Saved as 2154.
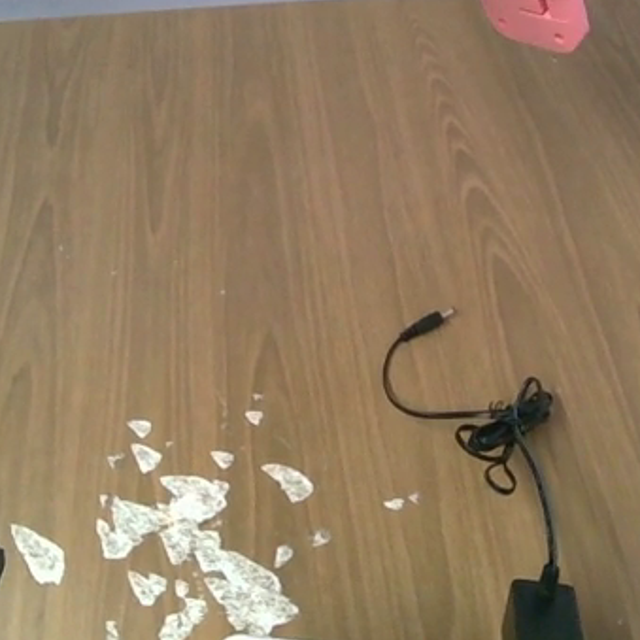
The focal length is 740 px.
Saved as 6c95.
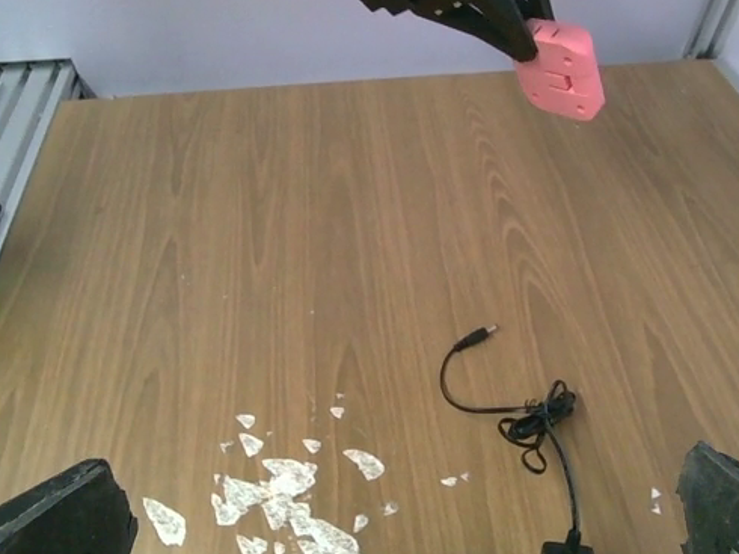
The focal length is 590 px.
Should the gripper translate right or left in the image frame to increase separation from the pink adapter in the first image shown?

left

